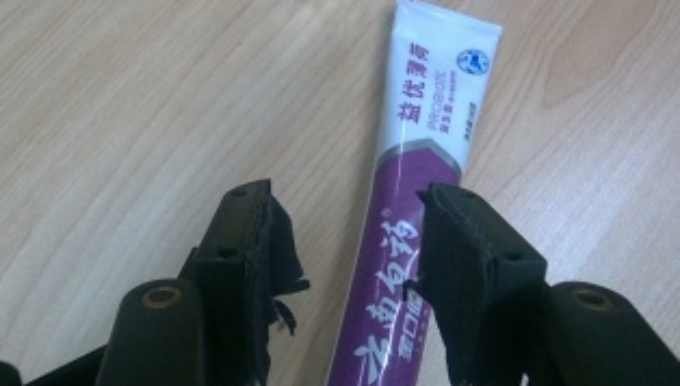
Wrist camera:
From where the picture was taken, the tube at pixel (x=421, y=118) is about 6.9 in away.
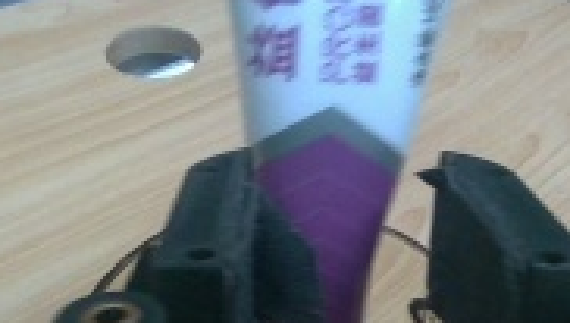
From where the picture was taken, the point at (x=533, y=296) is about 2.9 in away.
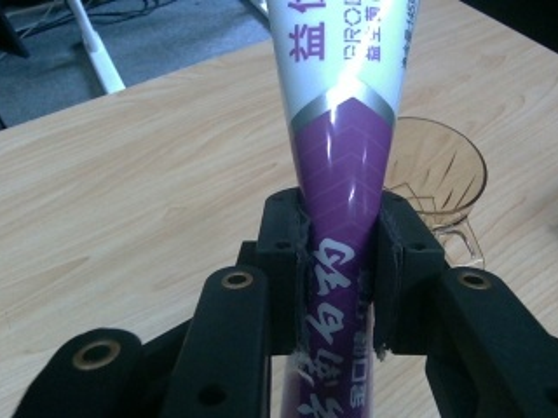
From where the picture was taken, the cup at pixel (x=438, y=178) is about 10.4 in away.
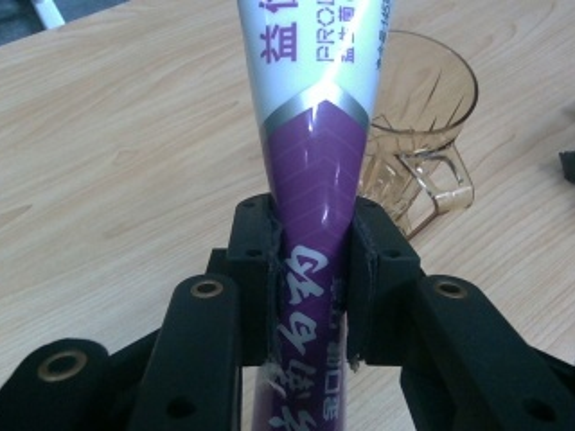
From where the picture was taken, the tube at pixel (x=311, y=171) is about 3.4 in away.
